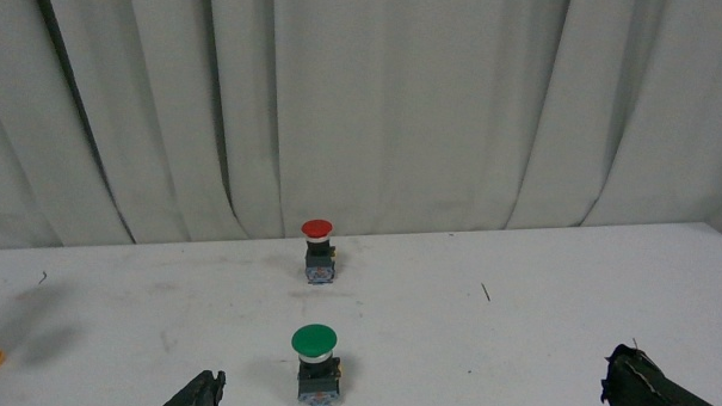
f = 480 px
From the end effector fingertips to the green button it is 12.1 inches.
